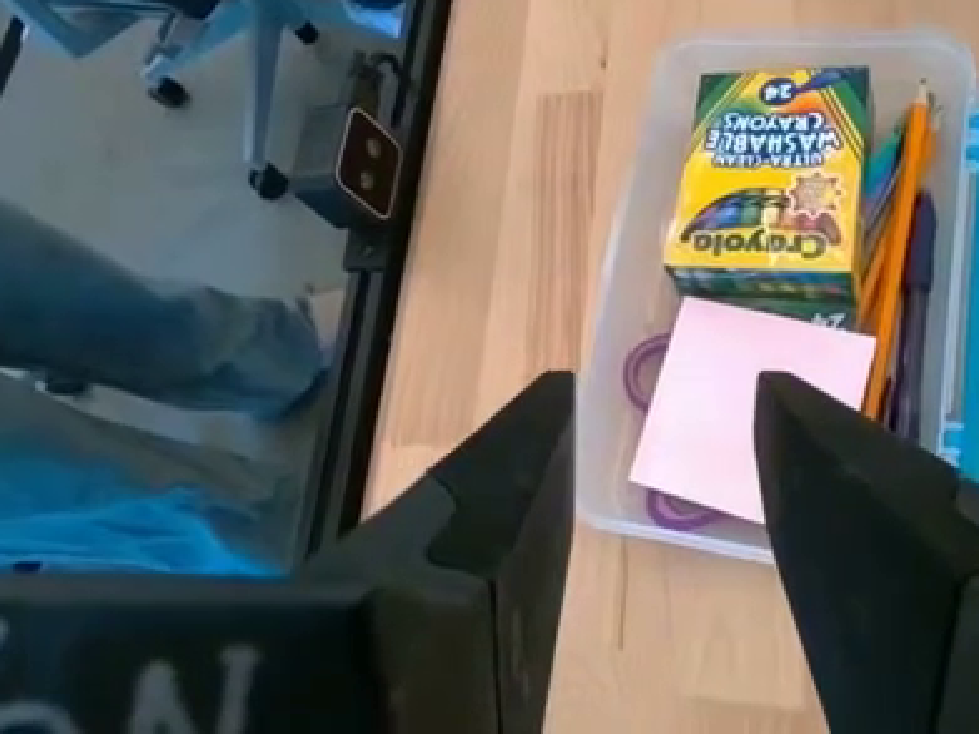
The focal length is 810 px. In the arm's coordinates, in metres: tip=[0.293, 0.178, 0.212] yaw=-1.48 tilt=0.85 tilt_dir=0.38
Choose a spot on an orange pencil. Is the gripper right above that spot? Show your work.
Orange pencil: pixel (895, 246)
Spot straight below the gripper: (793, 576)
Error right in the image ~ 0.052 m
Error up in the image ~ 0.120 m
Image right, in the arm's axes = (cos(yaw), sin(yaw)) = (cos(-1.48), sin(-1.48)) = (0.091, -0.996)
Image up, in the arm's axes = (-sin(yaw), cos(yaw)) = (0.996, 0.091)
Move = error right * image right + error up * image up = 0.052 * (0.091, -0.996) + 0.120 * (0.996, 0.091) = (0.124, -0.041) m
Goal = tip + move = (0.293, 0.178) + (0.124, -0.041) = (0.417, 0.137) m
Distance to move = sqrt(0.124**2 + (-0.041)**2) = 0.131 m
Lined up (within 0.02 m)? 0.131 >= 0.02, so no
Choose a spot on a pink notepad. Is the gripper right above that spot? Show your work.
Pink notepad: pixel (732, 344)
Spot straight below the gripper: (793, 576)
Error right in the image ~ -0.013 m
Error up in the image ~ 0.085 m
Image right, in the arm's axes = (cos(yaw), sin(yaw)) = (cos(-1.48), sin(-1.48)) = (0.091, -0.996)
Image up, in the arm's axes = (-sin(yaw), cos(yaw)) = (0.996, 0.091)
Move = error right * image right + error up * image up = -0.013 * (0.091, -0.996) + 0.085 * (0.996, 0.091) = (0.083, 0.021) m
Goal = tip + move = (0.293, 0.178) + (0.083, 0.021) = (0.376, 0.199) m
Distance to move = sqrt(0.083**2 + 0.021**2) = 0.086 m
Lined up (within 0.02 m)? 0.086 >= 0.02, so no
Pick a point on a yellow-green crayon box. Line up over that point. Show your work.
Yellow-green crayon box: pixel (767, 231)
Spot straight below the gripper: (793, 576)
Error right in the image ~ 0.006 m (measured parallel to the ground, though from here the point appears left of the landing spot)
Error up in the image ~ 0.121 m
Image right, in the arm's axes = (cos(yaw), sin(yaw)) = (cos(-1.48), sin(-1.48)) = (0.091, -0.996)
Image up, in the arm's axes = (-sin(yaw), cos(yaw)) = (0.996, 0.091)
Move = error right * image right + error up * image up = 0.006 * (0.091, -0.996) + 0.121 * (0.996, 0.091) = (0.121, 0.005) m
Goal = tip + move = (0.293, 0.178) + (0.121, 0.005) = (0.414, 0.183) m
Distance to move = sqrt(0.121**2 + 0.005**2) = 0.121 m
Lined up to begin with (within 0.02 m)? 0.121 >= 0.02, so no
